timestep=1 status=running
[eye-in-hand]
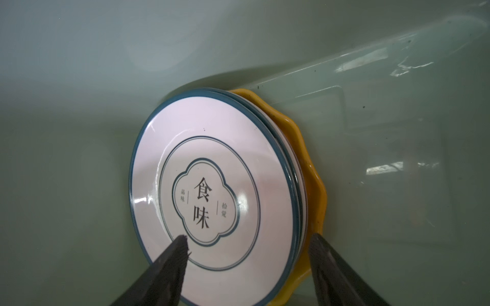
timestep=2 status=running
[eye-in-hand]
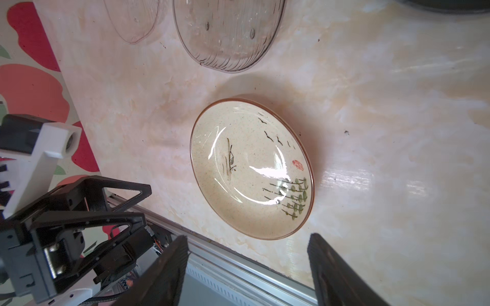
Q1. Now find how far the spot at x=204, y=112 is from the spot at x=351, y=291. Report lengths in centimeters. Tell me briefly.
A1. Somewhere around 19.8 centimeters.

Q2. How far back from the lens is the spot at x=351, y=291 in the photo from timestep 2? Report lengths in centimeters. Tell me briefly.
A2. Somewhere near 5.8 centimeters.

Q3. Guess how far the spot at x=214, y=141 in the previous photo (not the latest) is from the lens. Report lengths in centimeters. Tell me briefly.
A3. Its depth is about 14.8 centimeters.

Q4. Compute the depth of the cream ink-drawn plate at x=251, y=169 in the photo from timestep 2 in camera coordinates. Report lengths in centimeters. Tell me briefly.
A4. 24.4 centimeters from the camera.

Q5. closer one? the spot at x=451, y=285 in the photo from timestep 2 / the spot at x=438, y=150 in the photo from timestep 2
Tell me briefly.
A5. It's the spot at x=438, y=150 in the photo from timestep 2.

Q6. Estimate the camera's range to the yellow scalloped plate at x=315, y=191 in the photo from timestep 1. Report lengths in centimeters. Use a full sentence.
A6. The camera is 12.8 centimeters from the yellow scalloped plate at x=315, y=191 in the photo from timestep 1.

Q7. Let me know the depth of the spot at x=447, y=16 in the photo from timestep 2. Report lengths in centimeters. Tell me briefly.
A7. That's 11.4 centimeters.

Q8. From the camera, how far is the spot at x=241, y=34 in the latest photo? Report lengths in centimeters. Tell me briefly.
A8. Maybe 19.2 centimeters.

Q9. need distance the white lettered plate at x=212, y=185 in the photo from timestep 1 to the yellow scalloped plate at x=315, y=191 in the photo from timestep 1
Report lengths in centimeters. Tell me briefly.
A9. I'd say 8.6 centimeters.

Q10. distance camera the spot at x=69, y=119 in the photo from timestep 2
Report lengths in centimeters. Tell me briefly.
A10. 58.7 centimeters from the camera.

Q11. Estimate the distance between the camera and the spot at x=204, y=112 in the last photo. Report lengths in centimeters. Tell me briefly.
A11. 21.3 centimeters or so.

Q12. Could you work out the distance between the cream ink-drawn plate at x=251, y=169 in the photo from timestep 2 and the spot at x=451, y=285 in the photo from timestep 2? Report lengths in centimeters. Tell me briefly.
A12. Around 22.2 centimeters.

